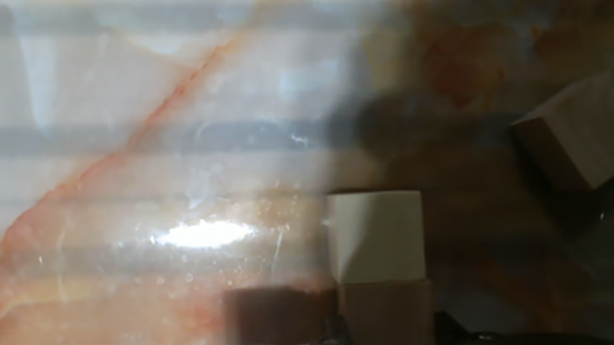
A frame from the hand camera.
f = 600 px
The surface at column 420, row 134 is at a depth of 23.2 centimeters.
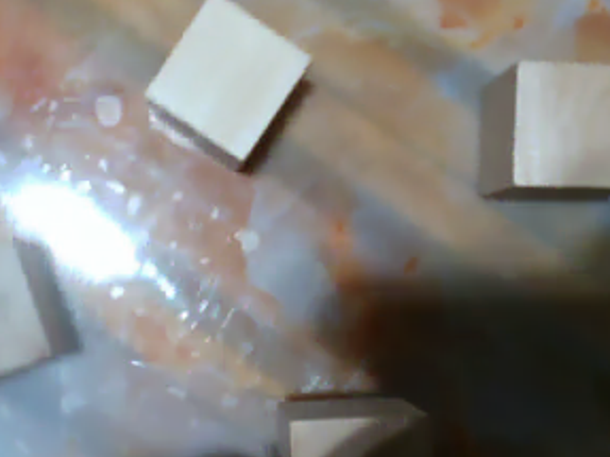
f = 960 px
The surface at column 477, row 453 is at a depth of 26.4 centimeters.
